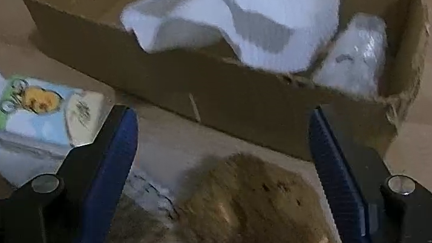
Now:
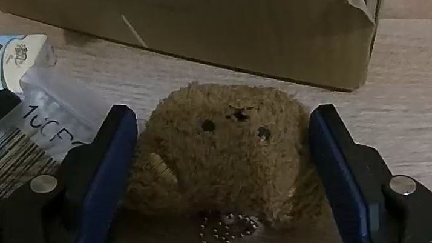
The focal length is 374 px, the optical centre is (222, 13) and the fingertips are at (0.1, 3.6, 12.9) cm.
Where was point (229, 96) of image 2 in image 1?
[274, 171]
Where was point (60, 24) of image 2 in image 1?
[114, 85]
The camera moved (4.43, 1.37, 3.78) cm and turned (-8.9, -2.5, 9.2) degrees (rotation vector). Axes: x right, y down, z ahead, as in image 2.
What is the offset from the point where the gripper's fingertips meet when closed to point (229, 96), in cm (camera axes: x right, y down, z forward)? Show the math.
Match in image 1: (274, 171)
Lens distortion: too large to triangulate
Depth by eye ≈ 12.1 cm
Right of the camera = (x - centre x) * depth / focal length = (229 - 222) * 12.1 / 374 = 0.2 cm
Down from the camera = (y - centre y) * depth / focal length = (96 - 13) * 12.1 / 374 = 2.7 cm
From the fingertips = (right, down, depth) - fingertips = (0.2, 2.7, 12.1) - (0.1, 3.6, 12.9) = (0.1, -0.9, -0.8) cm
If I closed now, would that point be between the fingertips? maybe
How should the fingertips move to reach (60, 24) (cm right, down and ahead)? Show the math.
Match in image 1: (114, 85)
Lens distortion: too large to triangulate
Depth by eye ≈ 22.4 cm
Right of the camera ≈ -10.4 cm
Down from the camera ≈ 0.7 cm
From the fingertips = (right, down, depth) - fingertips = (-10.4, 0.7, 22.4) - (0.1, 3.6, 12.9) = (-10.5, -2.9, 9.5) cm
If I closed now, would that point be between the fingertips? no
